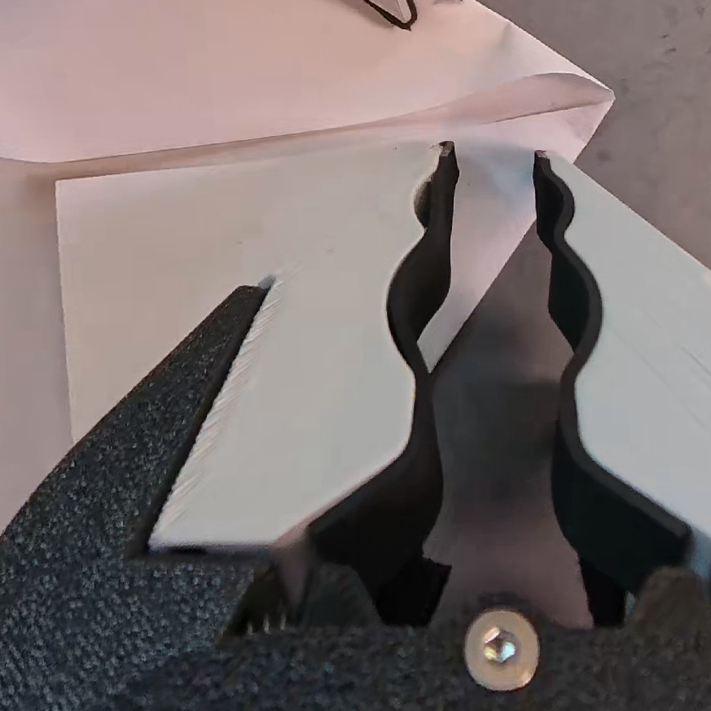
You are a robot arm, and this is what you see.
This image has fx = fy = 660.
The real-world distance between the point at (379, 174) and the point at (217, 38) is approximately 0.051 m.
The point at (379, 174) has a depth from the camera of 0.151 m.
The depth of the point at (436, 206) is 0.117 m.
